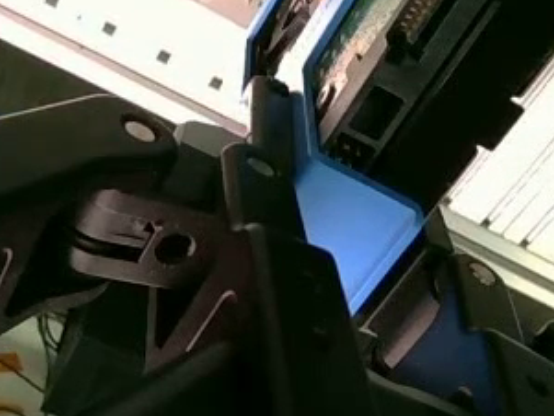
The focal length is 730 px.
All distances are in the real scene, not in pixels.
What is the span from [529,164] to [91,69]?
1.068 ft

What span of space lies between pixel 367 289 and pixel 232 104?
1.251 feet

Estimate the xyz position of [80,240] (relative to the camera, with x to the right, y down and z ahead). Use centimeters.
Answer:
(-3.0, 0.5, 11.1)

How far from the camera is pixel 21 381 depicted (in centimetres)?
156.9

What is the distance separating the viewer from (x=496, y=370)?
0.100m

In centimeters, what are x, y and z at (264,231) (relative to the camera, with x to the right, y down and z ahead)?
(-0.2, 0.3, 9.8)

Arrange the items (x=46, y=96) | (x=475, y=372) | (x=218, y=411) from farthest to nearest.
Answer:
(x=46, y=96)
(x=475, y=372)
(x=218, y=411)

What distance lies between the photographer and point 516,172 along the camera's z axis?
1.801 feet

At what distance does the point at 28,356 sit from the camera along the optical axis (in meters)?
1.535

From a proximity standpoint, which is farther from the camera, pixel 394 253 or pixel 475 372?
pixel 394 253

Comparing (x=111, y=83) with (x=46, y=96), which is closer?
(x=111, y=83)

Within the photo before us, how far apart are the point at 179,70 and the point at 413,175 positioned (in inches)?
15.08

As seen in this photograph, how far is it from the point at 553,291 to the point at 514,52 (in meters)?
0.529

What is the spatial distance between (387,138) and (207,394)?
7.3 centimetres

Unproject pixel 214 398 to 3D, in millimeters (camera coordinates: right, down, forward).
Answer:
(-7, 21, 79)

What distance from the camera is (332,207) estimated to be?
0.452ft

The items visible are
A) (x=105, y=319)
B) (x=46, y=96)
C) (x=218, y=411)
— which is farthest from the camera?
(x=46, y=96)

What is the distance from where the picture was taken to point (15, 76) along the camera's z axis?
1368 millimetres

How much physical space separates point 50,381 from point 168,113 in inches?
39.63

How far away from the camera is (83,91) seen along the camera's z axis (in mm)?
1387

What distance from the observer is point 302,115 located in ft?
0.489

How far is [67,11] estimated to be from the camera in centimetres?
47.9

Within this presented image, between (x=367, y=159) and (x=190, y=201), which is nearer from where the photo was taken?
(x=190, y=201)
